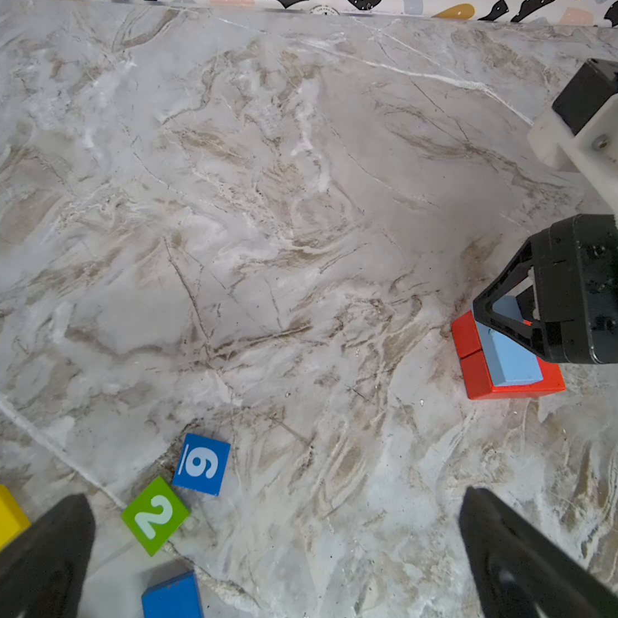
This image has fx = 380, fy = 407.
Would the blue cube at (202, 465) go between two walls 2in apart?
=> Yep
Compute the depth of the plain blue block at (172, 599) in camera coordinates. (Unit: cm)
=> 21.2cm
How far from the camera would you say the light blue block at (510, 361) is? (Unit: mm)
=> 261mm
